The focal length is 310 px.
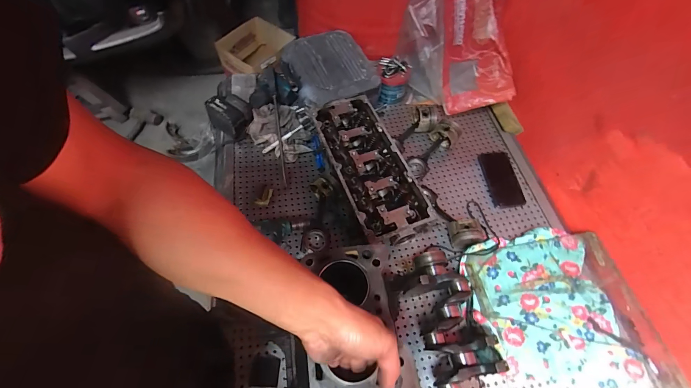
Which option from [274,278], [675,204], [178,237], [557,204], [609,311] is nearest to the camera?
[178,237]

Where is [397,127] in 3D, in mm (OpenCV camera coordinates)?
(153, -197, 908)

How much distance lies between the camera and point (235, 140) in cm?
84.1

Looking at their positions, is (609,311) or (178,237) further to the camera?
(609,311)

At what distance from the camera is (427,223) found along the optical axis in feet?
2.202

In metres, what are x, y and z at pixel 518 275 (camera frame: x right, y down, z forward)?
(0.378, 0.179, 0.667)

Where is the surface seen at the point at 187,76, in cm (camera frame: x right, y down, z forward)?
(-99.8, -73.9, 192.9)

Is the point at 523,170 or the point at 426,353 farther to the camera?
the point at 523,170

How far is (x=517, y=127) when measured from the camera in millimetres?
852

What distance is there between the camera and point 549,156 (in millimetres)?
797

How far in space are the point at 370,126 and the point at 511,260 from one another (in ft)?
1.517

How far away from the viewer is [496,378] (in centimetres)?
59.0

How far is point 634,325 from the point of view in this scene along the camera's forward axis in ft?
2.007

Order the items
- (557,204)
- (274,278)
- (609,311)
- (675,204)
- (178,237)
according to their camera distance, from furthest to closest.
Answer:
(557,204) → (609,311) → (675,204) → (274,278) → (178,237)

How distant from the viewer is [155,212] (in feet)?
0.822

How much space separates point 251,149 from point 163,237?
0.614 meters

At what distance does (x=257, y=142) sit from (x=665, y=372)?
996mm

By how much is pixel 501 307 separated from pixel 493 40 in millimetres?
686

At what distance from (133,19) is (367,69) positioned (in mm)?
1017

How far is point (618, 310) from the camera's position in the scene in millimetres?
627

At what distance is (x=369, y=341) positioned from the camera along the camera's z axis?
12.11 inches

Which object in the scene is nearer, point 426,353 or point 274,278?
point 274,278

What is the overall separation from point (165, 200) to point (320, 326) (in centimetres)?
18.5
